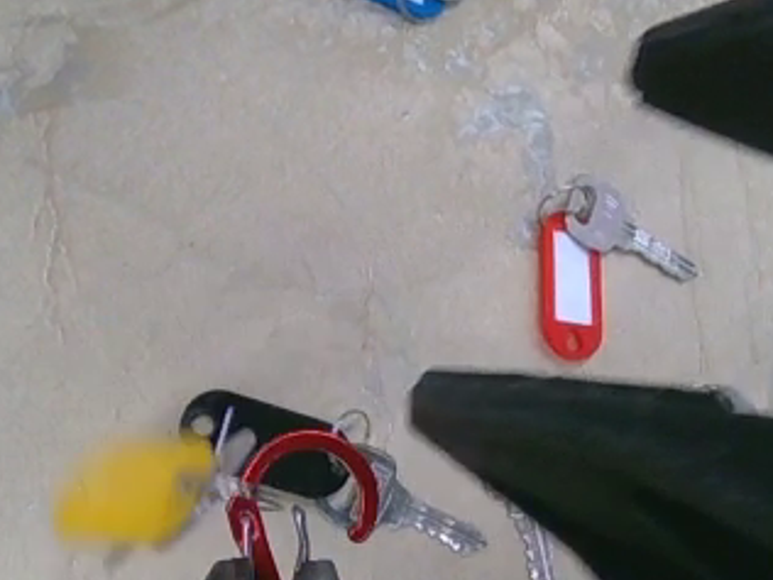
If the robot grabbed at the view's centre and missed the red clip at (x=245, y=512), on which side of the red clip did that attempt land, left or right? right
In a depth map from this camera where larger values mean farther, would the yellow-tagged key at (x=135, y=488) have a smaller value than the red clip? no
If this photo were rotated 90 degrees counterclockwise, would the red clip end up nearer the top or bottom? bottom
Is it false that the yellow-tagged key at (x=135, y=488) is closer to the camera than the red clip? yes
